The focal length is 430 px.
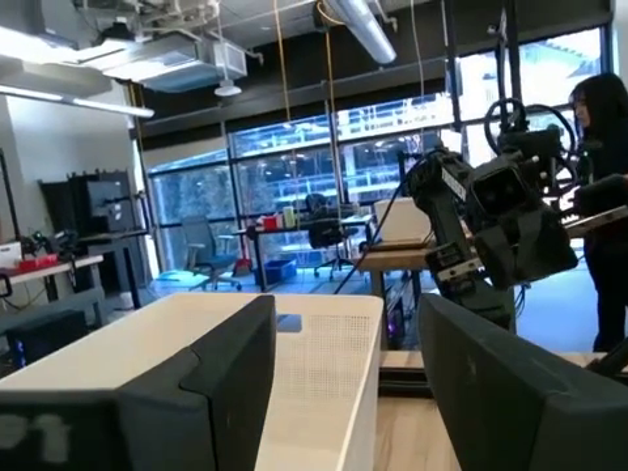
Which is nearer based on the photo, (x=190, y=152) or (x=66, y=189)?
(x=66, y=189)

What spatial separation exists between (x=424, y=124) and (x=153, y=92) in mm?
3519

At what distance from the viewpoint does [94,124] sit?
501.3 centimetres

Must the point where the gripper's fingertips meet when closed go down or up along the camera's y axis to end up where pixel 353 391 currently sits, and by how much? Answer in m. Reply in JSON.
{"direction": "down", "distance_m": 0.185}

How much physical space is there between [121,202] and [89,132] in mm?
1021

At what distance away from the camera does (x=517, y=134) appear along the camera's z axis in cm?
44.6

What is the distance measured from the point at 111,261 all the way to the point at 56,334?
111.3 cm

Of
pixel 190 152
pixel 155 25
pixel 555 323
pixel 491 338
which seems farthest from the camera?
pixel 190 152

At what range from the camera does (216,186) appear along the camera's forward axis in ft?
17.193

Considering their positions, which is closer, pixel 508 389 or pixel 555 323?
pixel 508 389

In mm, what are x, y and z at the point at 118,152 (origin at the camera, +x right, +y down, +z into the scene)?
(-2450, -1040, 5273)

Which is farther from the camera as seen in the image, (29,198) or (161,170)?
(161,170)

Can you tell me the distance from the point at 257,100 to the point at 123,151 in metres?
1.836

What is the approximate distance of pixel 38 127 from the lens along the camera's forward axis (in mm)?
4417

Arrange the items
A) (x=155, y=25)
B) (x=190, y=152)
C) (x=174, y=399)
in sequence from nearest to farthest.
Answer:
(x=174, y=399) < (x=155, y=25) < (x=190, y=152)

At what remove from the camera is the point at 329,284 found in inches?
164.93

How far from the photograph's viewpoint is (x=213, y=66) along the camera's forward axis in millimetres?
4682

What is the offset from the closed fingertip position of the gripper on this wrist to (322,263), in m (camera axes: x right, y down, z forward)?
(0.074, 0.261, 4.123)

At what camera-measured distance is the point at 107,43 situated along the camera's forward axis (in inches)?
160.04

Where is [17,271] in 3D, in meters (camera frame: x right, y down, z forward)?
(-2.107, 0.256, 2.967)

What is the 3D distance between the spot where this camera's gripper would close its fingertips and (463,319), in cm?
3.1

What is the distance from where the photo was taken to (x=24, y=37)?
3330 millimetres

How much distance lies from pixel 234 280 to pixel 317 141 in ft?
5.906

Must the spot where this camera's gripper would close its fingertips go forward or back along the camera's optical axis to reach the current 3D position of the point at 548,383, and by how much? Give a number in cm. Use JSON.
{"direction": "back", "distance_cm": 4.9}

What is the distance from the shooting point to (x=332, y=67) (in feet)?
15.326

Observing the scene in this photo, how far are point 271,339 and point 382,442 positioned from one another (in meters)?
0.580

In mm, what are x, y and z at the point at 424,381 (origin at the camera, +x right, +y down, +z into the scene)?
(191, 252, 727)
